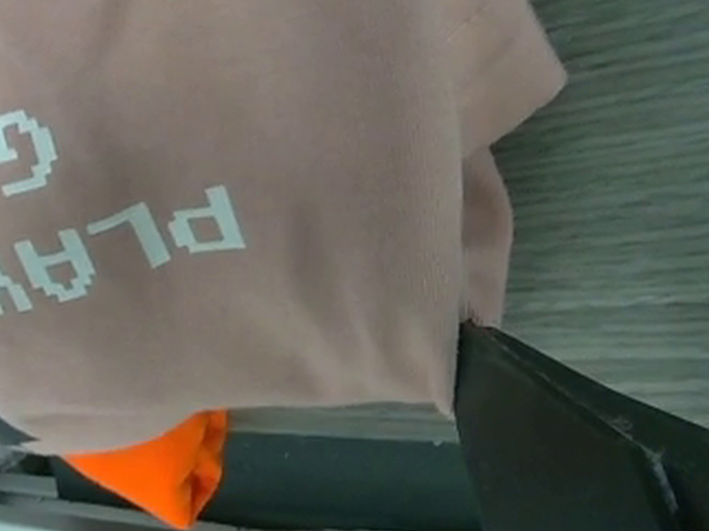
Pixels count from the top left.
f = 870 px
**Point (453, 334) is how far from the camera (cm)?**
Roughly 13.7 centimeters from the viewpoint.

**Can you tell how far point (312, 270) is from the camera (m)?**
Point (312, 270) sits about 0.133 meters away.

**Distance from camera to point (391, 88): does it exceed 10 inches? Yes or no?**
No

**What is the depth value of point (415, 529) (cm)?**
It's roughly 22.1 centimeters from the lens.

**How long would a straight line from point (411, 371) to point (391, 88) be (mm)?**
Roughly 47 millimeters in a straight line.

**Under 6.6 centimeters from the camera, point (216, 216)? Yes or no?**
No

